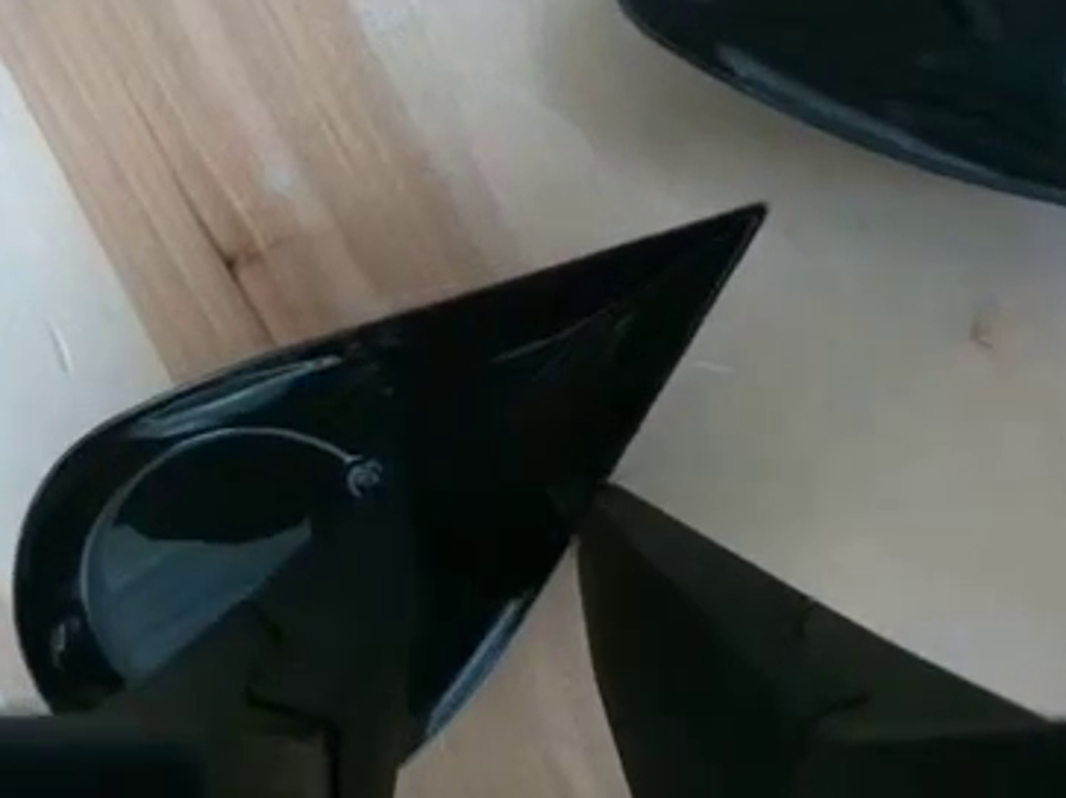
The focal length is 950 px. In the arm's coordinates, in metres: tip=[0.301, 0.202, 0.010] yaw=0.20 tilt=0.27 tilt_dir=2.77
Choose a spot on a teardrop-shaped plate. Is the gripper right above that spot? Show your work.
Teardrop-shaped plate: at (453, 415)
Going straight down, the gripper lands at: (496, 518)
Offset right in the picture ~ -0.003 m
Offset up in the picture ~ 0.015 m
Picture right, in the arm's axes = (cos(yaw), sin(yaw)) = (cos(0.20), sin(0.20)) = (0.980, 0.199)
Picture up, in the arm's axes = (-sin(yaw), cos(yaw)) = (-0.199, 0.980)
Move = offset right * picture right + offset up * picture up = -0.003 * (0.980, 0.199) + 0.015 * (-0.199, 0.980) = (-0.006, 0.014) m
Goal = tip + move = (0.301, 0.202) + (-0.006, 0.014) = (0.295, 0.216) m
Length of the move = sqrt((-0.006)**2 + 0.014**2) = 0.015 m
Lined up (within 0.02 m)? 0.015 < 0.02, so yes
